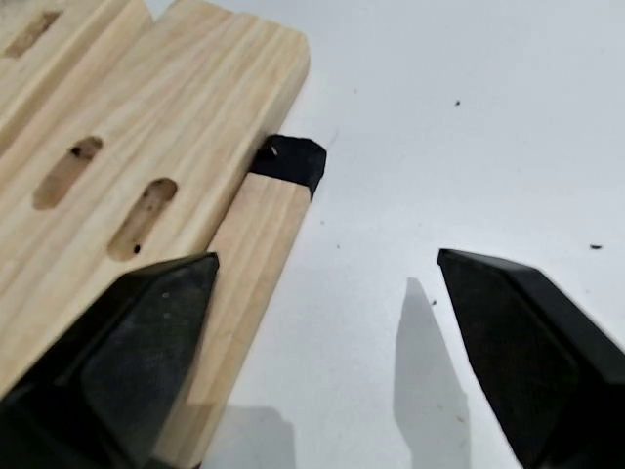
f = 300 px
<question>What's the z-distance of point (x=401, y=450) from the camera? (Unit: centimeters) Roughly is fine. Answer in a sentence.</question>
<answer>Measured from the camera, point (x=401, y=450) is 9cm away.</answer>
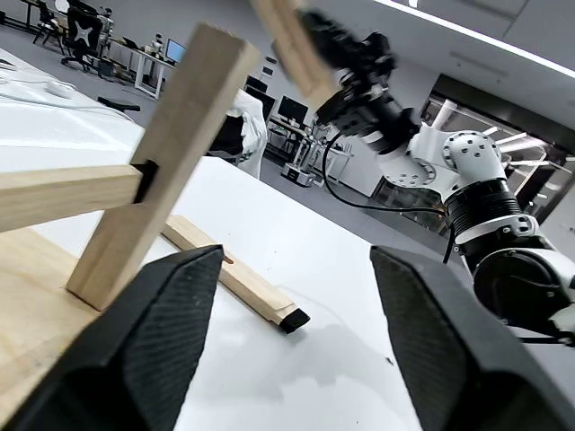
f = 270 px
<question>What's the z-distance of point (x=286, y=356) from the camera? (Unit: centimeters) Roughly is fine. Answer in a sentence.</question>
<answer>Measured from the camera, point (x=286, y=356) is 27cm away.</answer>
